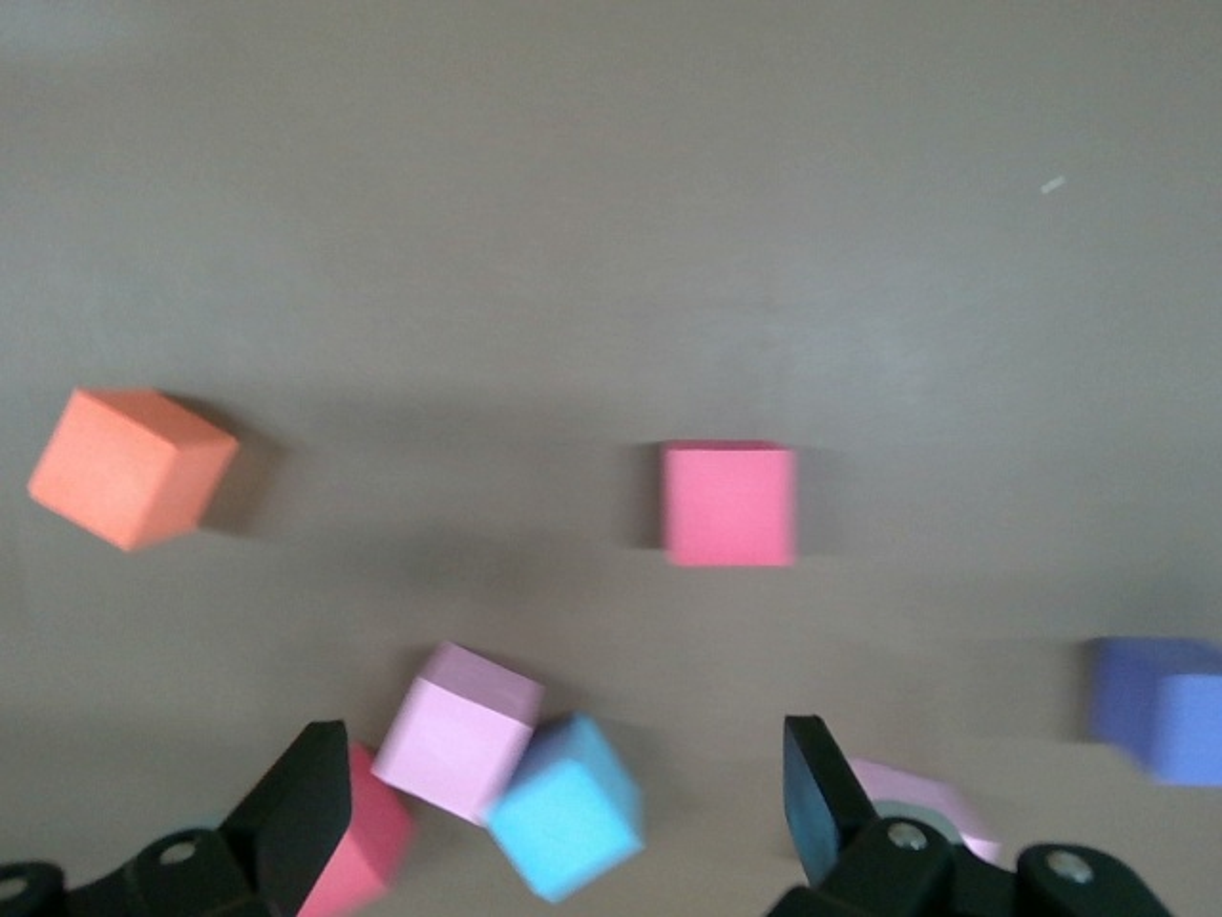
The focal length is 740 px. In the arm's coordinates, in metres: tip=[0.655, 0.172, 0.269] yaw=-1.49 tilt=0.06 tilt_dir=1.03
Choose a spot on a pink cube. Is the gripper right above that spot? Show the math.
Pink cube: pixel (464, 725)
Where the gripper would land: (613, 524)
Gap right in the image ≈ -0.077 m
Gap up in the image ≈ -0.098 m
Image right, in the arm's axes = (cos(yaw), sin(yaw)) = (cos(-1.49), sin(-1.49)) = (0.081, -0.997)
Image up, in the arm's axes = (-sin(yaw), cos(yaw)) = (0.997, 0.081)
Move = gap right × image right + gap up × image up = -0.077 × (0.081, -0.997) + (-0.098) × (0.997, 0.081) = (-0.104, 0.069) m
New position = tip + move = (0.655, 0.172) + (-0.104, 0.069) = (0.551, 0.241) m
Distance to move = √((-0.104)² + 0.069²) = 0.125 m
Lined up (within 0.02 m)? 0.125 ≥ 0.02, so no
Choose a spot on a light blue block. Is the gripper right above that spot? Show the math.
Light blue block: pixel (566, 820)
Where the gripper would land: (613, 524)
Gap right in the image ≈ -0.024 m
Gap up in the image ≈ -0.152 m
Image right, in the arm's axes = (cos(yaw), sin(yaw)) = (cos(-1.49), sin(-1.49)) = (0.081, -0.997)
Image up, in the arm's axes = (-sin(yaw), cos(yaw)) = (0.997, 0.081)
Move = gap right × image right + gap up × image up = -0.024 × (0.081, -0.997) + (-0.152) × (0.997, 0.081) = (-0.153, 0.012) m
New position = tip + move = (0.655, 0.172) + (-0.153, 0.012) = (0.502, 0.184) m
Distance to move = √((-0.153)² + 0.012²) = 0.153 m
Lined up (within 0.02 m)? 0.153 ≥ 0.02, so no
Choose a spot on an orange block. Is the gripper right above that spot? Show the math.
Orange block: pixel (134, 467)
Where the gripper would land: (613, 524)
Gap right in the image ≈ -0.244 m
Gap up in the image ≈ 0.040 m
Image right, in the arm's axes = (cos(yaw), sin(yaw)) = (cos(-1.49), sin(-1.49)) = (0.081, -0.997)
Image up, in the arm's axes = (-sin(yaw), cos(yaw)) = (0.997, 0.081)
Move = gap right × image right + gap up × image up = -0.244 × (0.081, -0.997) + 0.040 × (0.997, 0.081) = (0.020, 0.247) m
New position = tip + move = (0.655, 0.172) + (0.020, 0.247) = (0.675, 0.419) m
Distance to move = √(0.020² + 0.247²) = 0.248 m
Lined up (within 0.02 m)? 0.248 ≥ 0.02, so no
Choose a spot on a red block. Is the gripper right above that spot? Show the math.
Red block: pixel (363, 868)
Where the gripper would land: (613, 524)
Gap right in the image ≈ -0.136 m
Gap up in the image ≈ -0.181 m
Image right, in the arm's axes = (cos(yaw), sin(yaw)) = (cos(-1.49), sin(-1.49)) = (0.081, -0.997)
Image up, in the arm's axes = (-sin(yaw), cos(yaw)) = (0.997, 0.081)
Move = gap right × image right + gap up × image up = -0.136 × (0.081, -0.997) + (-0.181) × (0.997, 0.081) = (-0.191, 0.121) m
New position = tip + move = (0.655, 0.172) + (-0.191, 0.121) = (0.464, 0.293) m
Distance to move = √((-0.191)² + 0.121²) = 0.226 m
Lined up (within 0.02 m)? 0.226 ≥ 0.02, so no
